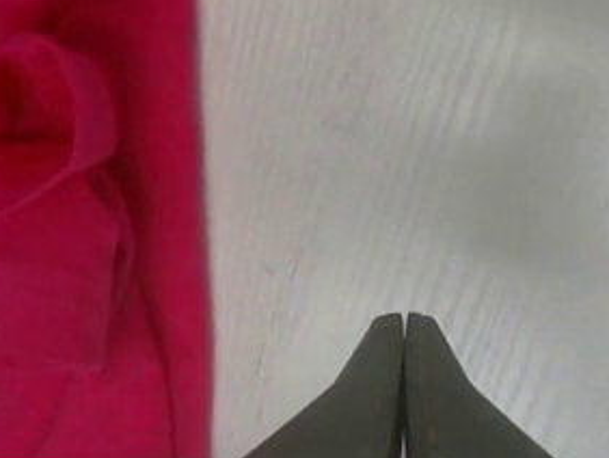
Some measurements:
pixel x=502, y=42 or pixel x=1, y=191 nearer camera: Pixel x=502, y=42.
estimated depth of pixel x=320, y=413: 9.8 cm.
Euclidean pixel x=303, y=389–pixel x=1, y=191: 9.8 cm.
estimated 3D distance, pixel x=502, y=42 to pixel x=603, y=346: 8.0 cm.
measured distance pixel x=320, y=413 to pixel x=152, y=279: 14.8 cm.
